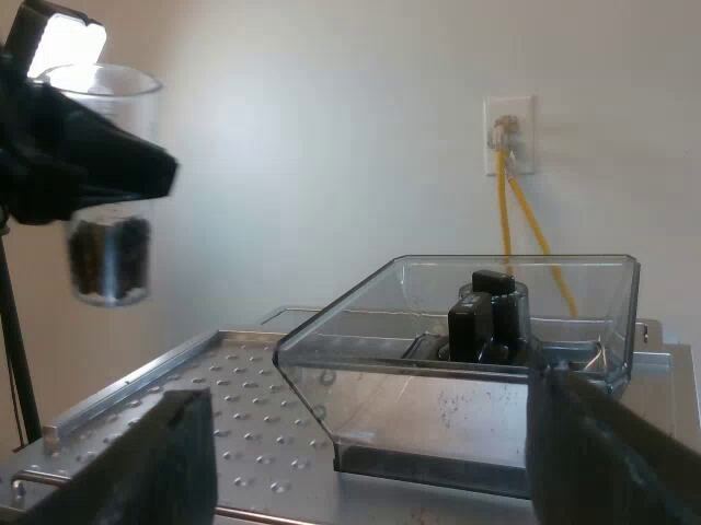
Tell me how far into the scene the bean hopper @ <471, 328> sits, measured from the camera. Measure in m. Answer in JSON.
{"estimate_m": 0.287}
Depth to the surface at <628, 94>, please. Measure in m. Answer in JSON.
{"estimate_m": 0.991}
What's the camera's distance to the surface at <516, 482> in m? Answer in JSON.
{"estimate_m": 0.255}
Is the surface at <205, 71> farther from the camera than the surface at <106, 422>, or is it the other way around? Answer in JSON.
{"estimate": "surface at <205, 71>"}
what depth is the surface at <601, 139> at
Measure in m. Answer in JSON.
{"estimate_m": 1.016}
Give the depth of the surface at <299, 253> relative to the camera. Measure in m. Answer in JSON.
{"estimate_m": 1.231}
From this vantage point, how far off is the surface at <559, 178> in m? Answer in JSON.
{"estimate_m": 1.048}
